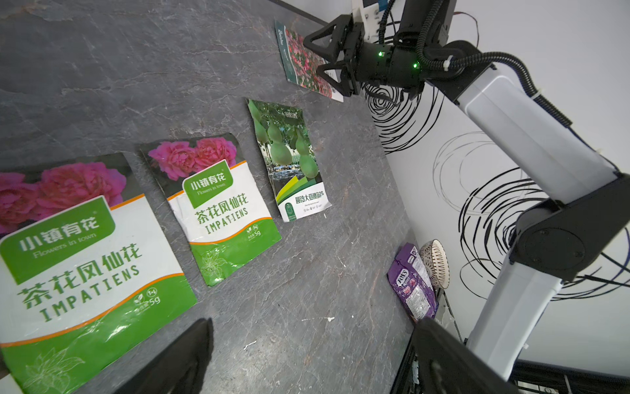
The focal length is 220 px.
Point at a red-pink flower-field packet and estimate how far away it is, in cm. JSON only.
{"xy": [200, 168], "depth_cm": 24.6}
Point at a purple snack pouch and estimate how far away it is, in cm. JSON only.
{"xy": [410, 283], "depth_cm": 49.5}
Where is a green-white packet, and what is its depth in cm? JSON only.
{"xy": [95, 285], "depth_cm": 16.7}
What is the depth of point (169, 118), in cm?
23.8
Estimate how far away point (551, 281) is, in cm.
29.4
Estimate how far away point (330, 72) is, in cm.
47.9
